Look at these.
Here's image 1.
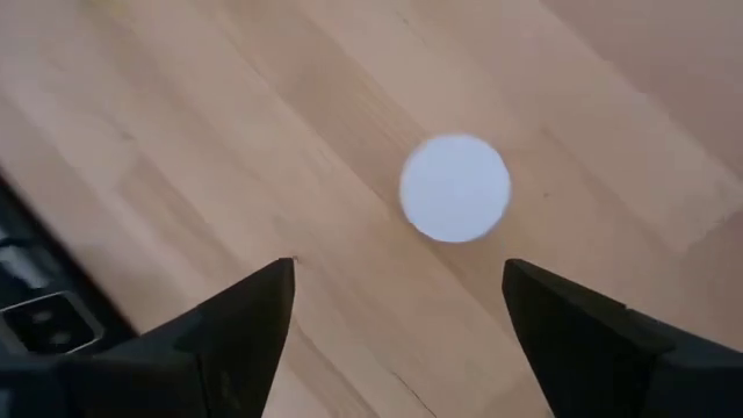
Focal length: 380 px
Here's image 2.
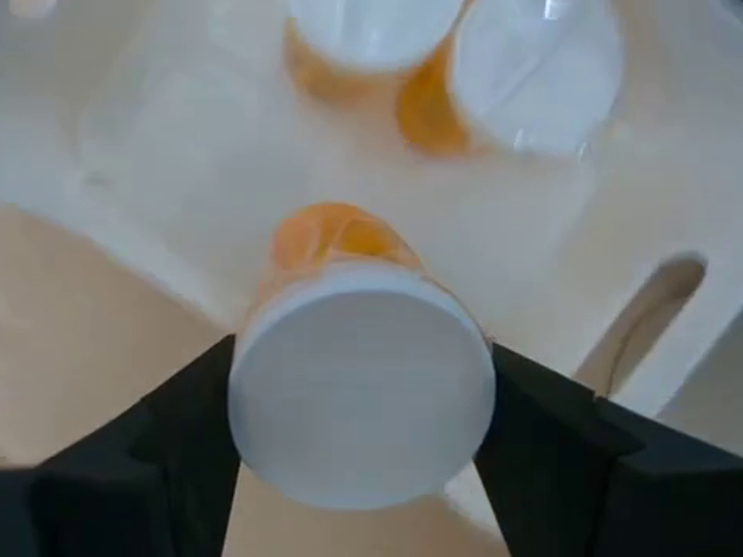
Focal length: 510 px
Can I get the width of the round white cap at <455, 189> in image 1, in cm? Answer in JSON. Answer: {"answer_cm": 4.5}
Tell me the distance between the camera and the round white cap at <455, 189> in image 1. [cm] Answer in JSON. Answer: {"answer_cm": 15.4}
